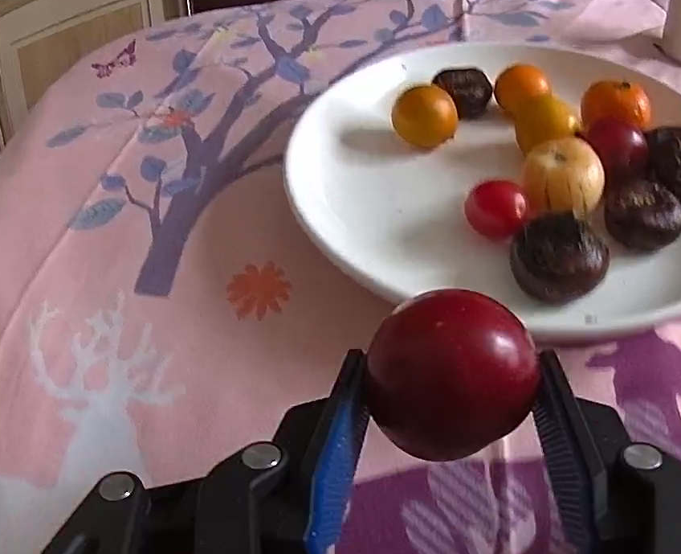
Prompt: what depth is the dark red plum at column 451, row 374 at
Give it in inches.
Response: 3.8 inches

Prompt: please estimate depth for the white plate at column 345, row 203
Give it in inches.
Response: 9.8 inches

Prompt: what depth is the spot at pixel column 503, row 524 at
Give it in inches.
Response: 5.9 inches

